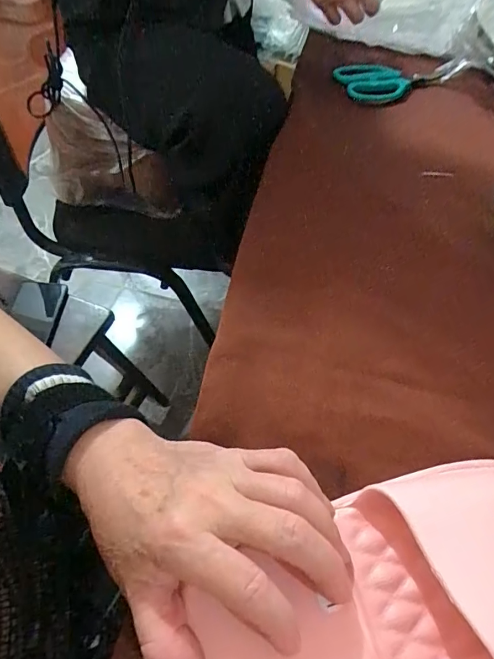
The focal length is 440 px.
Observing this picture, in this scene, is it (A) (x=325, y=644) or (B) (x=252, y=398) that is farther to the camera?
(B) (x=252, y=398)

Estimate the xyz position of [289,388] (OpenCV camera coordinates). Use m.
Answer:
(0.028, 0.038, 0.287)

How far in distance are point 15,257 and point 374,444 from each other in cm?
139.8

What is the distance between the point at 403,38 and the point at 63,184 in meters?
0.622

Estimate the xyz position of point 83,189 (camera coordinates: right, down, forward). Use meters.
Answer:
(-0.312, -0.267, 0.840)

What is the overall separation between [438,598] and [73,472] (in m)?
0.200

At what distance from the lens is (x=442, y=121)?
1.560ft

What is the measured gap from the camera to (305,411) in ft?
0.923

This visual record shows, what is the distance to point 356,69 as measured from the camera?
521 mm

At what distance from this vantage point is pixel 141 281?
1329mm

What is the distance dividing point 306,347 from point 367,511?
0.112 metres

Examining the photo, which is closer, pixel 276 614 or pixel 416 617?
pixel 276 614

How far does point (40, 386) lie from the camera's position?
0.908ft

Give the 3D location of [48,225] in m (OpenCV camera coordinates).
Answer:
(-0.692, -0.363, 1.536)

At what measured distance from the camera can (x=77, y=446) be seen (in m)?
0.247

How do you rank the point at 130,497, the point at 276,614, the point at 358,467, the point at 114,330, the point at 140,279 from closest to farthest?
1. the point at 276,614
2. the point at 130,497
3. the point at 358,467
4. the point at 140,279
5. the point at 114,330

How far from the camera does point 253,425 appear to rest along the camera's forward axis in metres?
0.274

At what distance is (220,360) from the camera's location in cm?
30.2

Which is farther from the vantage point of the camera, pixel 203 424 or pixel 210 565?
pixel 203 424

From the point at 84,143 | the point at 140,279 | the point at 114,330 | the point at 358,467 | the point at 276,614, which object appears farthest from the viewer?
the point at 114,330

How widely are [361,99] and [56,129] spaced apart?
0.544m

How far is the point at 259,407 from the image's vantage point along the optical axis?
0.280 meters

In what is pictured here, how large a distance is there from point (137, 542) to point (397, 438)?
0.169m
